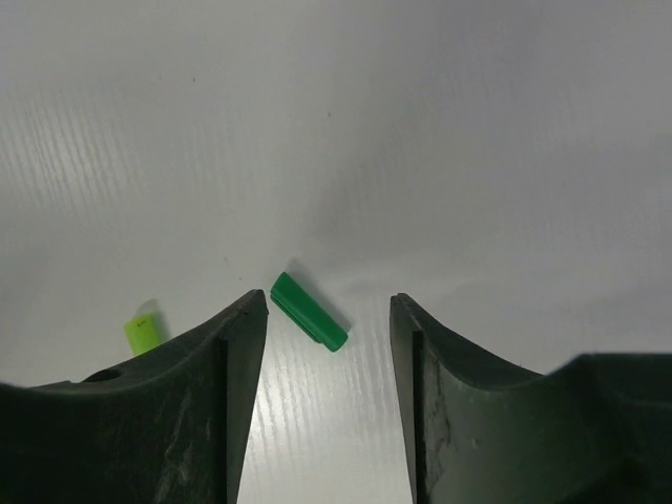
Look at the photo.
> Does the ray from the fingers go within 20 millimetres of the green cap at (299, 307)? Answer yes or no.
No.
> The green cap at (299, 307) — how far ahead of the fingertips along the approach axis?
1.4 centimetres.
